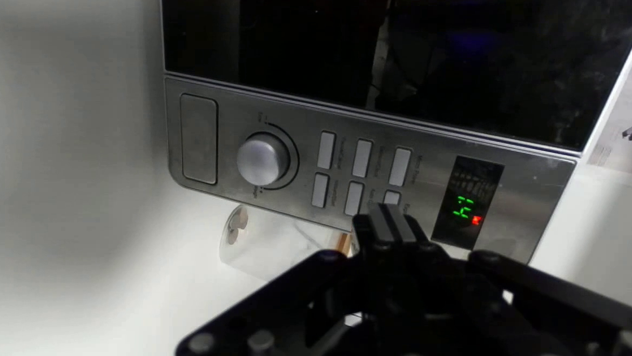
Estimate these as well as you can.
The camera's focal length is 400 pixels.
Estimate the camera's range to the lit display @ (x=458, y=205).
=> About 21.7 cm.
Estimate the camera's range to the surface at (x=626, y=257).
=> About 69.1 cm.
Estimate the camera's range to the round knob @ (x=262, y=159).
=> About 23.8 cm.
Estimate the camera's range to the surface at (x=477, y=304).
=> About 9.6 cm.
